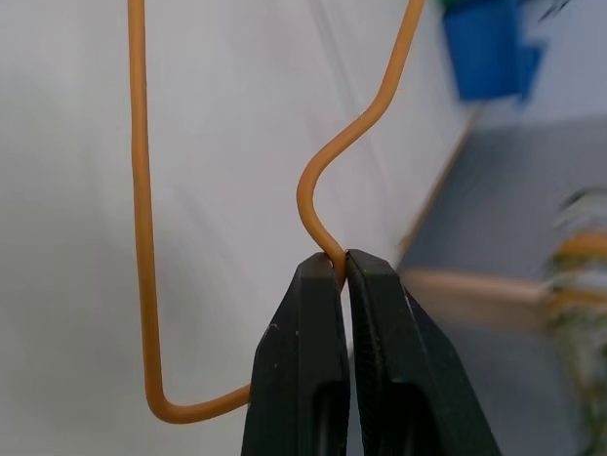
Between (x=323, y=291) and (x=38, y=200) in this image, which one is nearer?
(x=323, y=291)

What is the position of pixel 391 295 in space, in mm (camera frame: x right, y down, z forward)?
(17, 13, 74)

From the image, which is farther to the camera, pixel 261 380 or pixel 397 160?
pixel 397 160

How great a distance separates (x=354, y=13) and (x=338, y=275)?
257 mm

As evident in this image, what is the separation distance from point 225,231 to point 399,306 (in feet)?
0.43

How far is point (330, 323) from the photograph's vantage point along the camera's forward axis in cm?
6.8

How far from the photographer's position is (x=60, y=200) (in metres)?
0.13

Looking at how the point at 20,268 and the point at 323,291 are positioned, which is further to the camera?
the point at 20,268

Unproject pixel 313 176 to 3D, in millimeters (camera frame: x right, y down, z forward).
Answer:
(3, -13, 98)

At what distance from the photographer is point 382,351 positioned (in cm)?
6.3

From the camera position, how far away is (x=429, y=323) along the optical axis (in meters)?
0.07

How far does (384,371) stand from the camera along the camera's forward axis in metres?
0.06

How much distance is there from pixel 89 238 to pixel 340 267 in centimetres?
9.9

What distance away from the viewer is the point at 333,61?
264 mm

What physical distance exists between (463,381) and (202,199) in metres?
0.14

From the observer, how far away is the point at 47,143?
0.13 meters

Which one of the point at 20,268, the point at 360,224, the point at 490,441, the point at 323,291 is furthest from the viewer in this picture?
the point at 360,224

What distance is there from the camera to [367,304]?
72mm

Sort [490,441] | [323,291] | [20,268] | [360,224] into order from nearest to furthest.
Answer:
[490,441] → [323,291] → [20,268] → [360,224]

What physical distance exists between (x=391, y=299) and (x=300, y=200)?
0.119 ft

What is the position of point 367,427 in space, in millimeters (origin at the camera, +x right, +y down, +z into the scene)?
(11, 35, 68)

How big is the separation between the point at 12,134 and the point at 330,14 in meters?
0.21

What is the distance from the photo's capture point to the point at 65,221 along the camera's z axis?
0.438 ft
